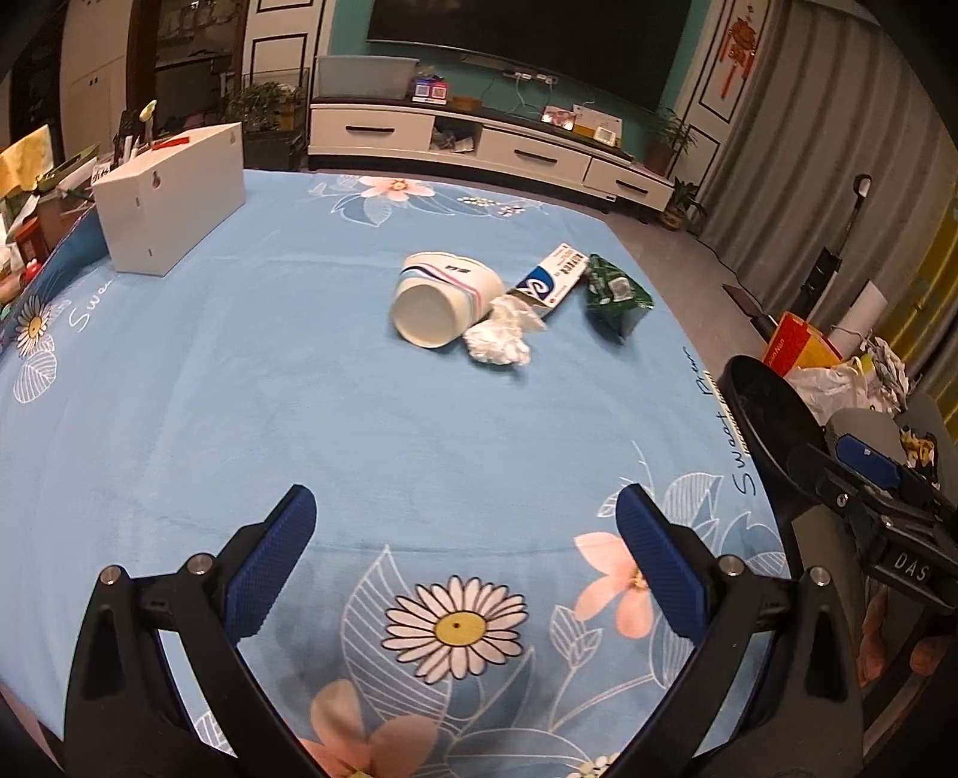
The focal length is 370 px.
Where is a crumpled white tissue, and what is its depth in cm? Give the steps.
Pixel: (500, 334)
Endpoints: (485, 318), (530, 357)
Span in the image = √((530 − 485)² + (357 − 318)²) = 60 px
Physical span ≈ 4.5 cm
Distance = focal length × physical span / span in the image = 370 × 4.5 / 60 = 27.8 cm
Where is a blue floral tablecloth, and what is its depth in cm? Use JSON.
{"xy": [239, 389], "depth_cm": 21.9}
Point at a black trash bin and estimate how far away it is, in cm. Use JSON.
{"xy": [772, 412], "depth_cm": 40.3}
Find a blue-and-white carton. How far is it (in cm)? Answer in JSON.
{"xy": [548, 277], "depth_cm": 34.3}
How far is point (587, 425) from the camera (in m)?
0.26
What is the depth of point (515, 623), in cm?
16.4
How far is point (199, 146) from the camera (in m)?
0.25
